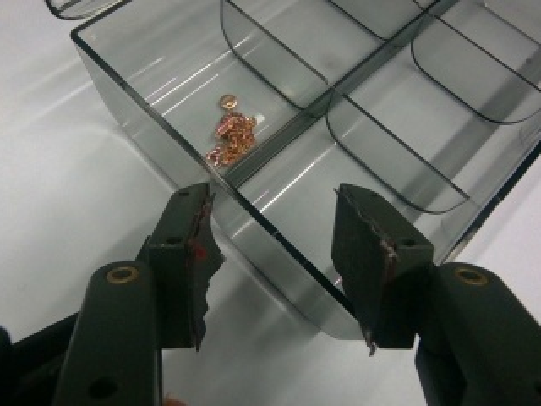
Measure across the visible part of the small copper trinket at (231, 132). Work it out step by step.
True size ≈ 1.6 cm
Edge pixels: (215, 128), (254, 138)
Size in the image = √((254 − 215)² + (138 − 128)²) = 40 px
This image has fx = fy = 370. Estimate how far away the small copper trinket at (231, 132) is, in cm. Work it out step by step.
Distance from the camera = focal length × true size ÷ size in the image = 370 × 1.6 ÷ 40 = 14.8 cm
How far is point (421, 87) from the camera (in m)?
0.165
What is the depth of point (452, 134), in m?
0.157
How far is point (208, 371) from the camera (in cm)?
12.0
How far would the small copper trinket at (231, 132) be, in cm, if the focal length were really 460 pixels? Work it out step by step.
Distance from the camera = focal length × true size ÷ size in the image = 460 × 1.6 ÷ 40 = 18.4 cm
